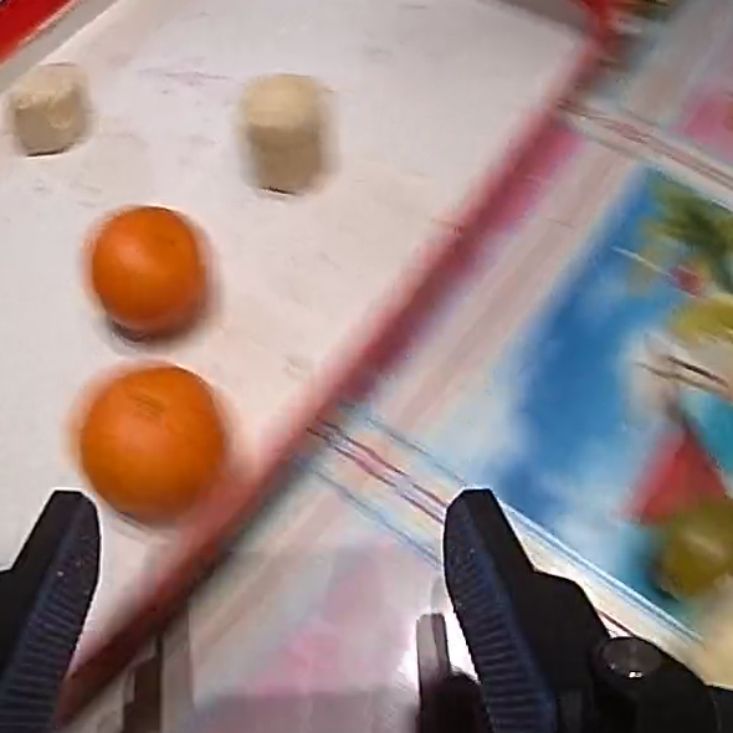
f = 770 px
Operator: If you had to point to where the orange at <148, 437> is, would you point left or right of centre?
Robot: Left
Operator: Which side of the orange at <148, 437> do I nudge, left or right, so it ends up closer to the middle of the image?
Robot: Left
